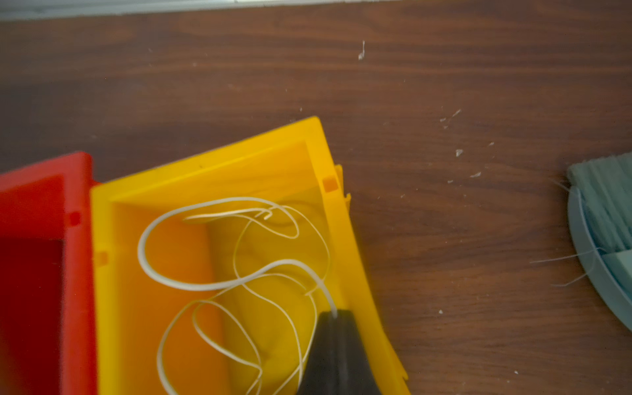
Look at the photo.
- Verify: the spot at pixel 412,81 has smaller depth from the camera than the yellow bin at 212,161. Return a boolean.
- false
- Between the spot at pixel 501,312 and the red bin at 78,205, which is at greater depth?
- the spot at pixel 501,312
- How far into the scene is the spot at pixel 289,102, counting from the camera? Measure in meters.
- approx. 0.219 meters
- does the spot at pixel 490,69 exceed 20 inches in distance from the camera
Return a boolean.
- false
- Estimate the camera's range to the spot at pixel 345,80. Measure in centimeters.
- approx. 22.3 centimeters
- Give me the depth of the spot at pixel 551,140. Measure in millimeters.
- approx. 199 millimeters
